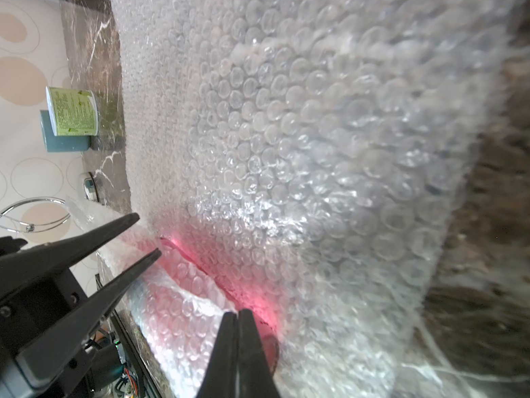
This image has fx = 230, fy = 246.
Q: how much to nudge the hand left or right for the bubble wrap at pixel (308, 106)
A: 0.030 meters to the right.
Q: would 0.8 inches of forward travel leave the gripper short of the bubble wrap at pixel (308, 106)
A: Yes
